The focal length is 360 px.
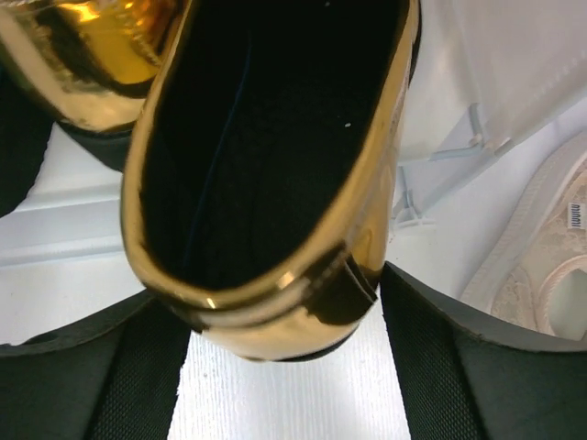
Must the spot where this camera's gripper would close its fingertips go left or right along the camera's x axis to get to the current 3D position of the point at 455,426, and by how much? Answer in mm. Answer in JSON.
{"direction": "right", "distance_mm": 39}

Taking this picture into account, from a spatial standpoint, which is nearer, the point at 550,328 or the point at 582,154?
the point at 550,328

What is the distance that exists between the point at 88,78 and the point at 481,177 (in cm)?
31.6

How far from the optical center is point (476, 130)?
17.6 cm

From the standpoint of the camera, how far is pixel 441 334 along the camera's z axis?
0.088m

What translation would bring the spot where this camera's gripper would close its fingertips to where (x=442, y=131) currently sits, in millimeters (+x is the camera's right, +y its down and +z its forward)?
(76, -65, 26)

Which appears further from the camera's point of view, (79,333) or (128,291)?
(128,291)

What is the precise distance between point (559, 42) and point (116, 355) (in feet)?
0.530

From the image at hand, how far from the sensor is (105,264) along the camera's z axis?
33.1cm

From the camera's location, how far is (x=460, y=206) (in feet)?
1.059

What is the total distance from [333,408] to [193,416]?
12.0 centimetres

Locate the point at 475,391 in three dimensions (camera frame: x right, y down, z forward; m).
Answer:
(0.037, 0.035, 0.072)

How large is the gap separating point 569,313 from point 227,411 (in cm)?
26.9

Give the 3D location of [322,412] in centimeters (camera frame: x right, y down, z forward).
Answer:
(2.6, 16.0, 29.8)

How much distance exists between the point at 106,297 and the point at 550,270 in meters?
0.358

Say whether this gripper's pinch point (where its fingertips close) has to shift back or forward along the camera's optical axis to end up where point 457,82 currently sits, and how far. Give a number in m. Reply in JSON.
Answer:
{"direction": "forward", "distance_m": 0.027}

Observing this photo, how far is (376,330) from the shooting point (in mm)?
307

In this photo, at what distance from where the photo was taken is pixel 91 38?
12.1 centimetres

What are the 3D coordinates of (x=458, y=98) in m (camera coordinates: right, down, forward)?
(0.082, -0.061, 0.176)

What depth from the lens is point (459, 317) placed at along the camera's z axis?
0.293 ft

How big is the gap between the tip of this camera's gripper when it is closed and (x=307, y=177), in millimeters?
41

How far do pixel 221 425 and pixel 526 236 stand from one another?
29.2cm

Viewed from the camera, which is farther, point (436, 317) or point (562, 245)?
point (562, 245)

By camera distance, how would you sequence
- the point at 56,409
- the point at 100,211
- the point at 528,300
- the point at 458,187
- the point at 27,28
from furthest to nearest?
1. the point at 100,211
2. the point at 528,300
3. the point at 458,187
4. the point at 27,28
5. the point at 56,409

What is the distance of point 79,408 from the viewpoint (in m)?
0.067

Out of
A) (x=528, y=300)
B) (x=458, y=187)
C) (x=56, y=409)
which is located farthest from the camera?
(x=528, y=300)

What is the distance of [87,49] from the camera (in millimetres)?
124
